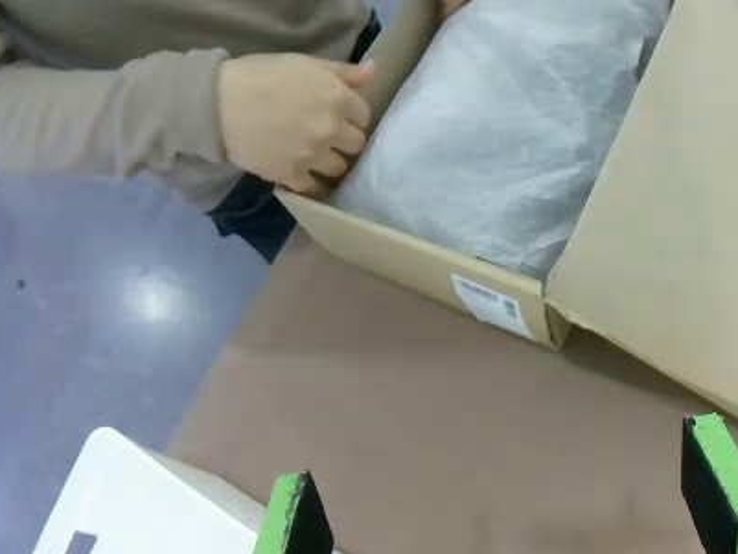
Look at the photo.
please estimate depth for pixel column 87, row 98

17.4 in

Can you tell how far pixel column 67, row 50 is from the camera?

20.6 in

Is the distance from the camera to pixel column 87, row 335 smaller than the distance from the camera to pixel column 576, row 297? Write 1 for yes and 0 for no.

0

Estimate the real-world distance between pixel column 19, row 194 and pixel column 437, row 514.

93.2 in

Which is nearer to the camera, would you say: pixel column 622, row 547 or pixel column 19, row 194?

pixel column 622, row 547

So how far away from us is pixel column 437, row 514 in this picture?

18.6 in

